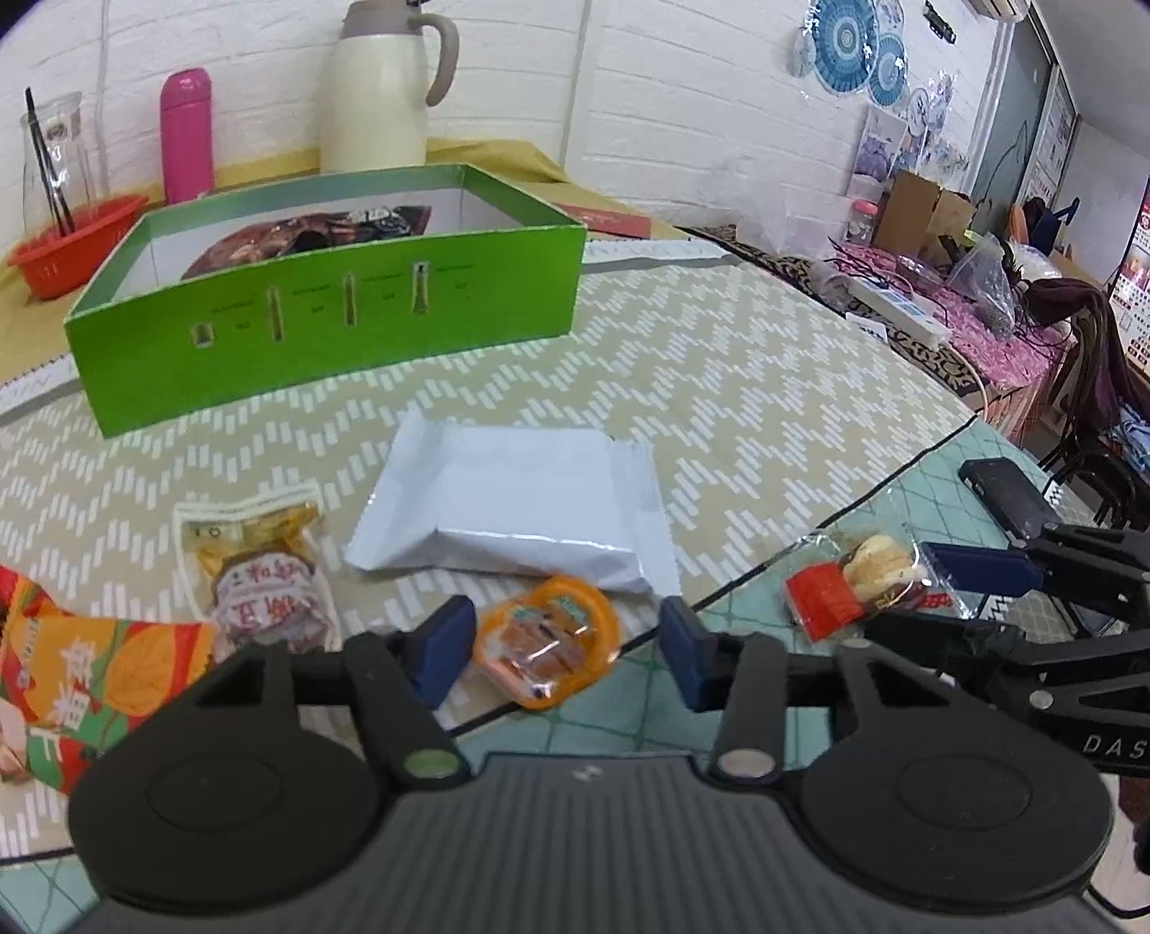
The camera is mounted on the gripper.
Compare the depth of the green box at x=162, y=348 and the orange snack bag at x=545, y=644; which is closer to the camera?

The orange snack bag

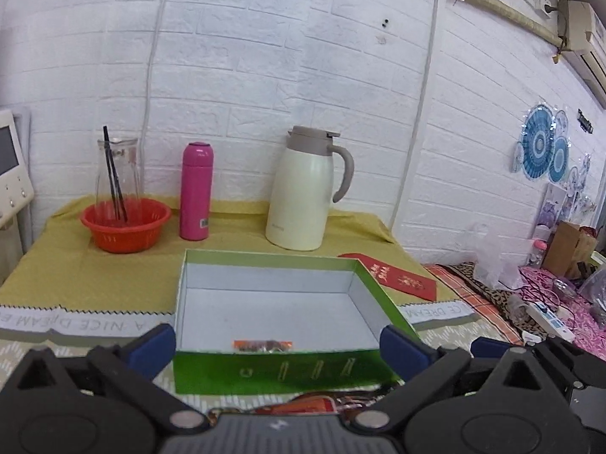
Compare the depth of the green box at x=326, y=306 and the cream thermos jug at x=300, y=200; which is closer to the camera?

The green box

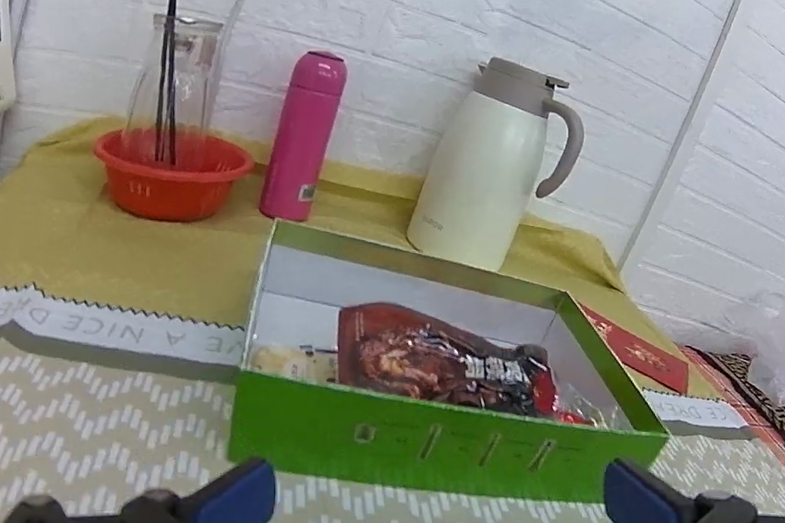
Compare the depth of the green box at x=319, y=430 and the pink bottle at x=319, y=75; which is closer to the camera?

The green box

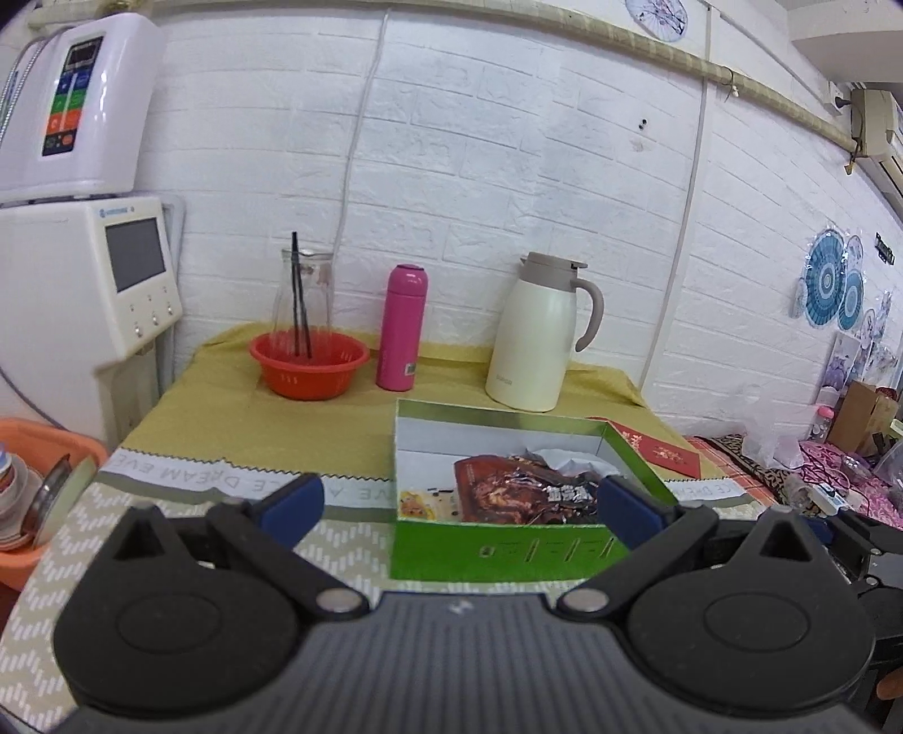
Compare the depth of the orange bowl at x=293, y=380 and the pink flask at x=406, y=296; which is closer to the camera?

The orange bowl

